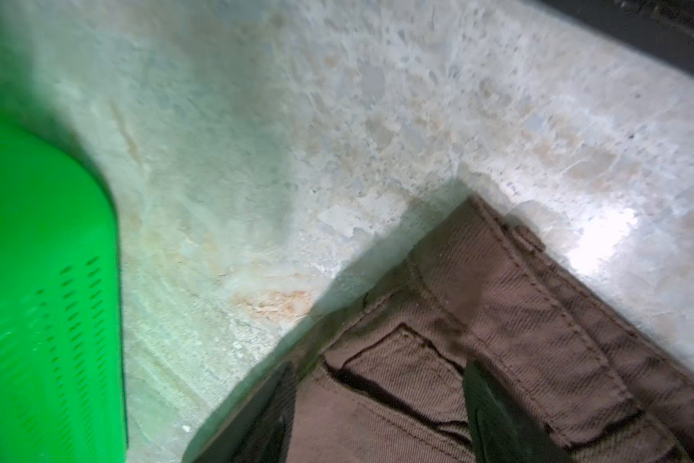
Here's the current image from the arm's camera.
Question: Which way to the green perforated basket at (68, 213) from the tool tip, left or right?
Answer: left

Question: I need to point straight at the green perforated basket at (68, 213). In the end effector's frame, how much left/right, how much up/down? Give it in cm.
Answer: left 14.3; up 3.7

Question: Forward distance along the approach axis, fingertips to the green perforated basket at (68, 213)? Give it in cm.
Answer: 5.1

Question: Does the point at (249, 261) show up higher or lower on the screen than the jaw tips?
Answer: higher

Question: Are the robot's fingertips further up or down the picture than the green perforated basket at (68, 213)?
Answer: down

